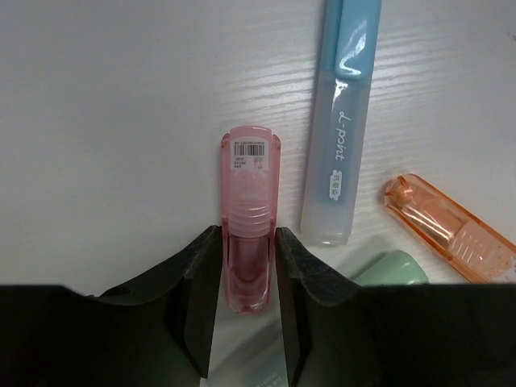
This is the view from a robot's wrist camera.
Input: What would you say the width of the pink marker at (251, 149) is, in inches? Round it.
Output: About 1 in.
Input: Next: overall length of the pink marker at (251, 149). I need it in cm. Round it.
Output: Estimated 8 cm.
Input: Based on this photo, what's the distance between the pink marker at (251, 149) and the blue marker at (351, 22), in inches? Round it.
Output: About 3 in apart.
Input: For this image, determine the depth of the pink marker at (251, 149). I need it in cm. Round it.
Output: 13 cm.
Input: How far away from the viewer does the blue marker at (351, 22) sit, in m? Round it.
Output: It's about 0.13 m away.
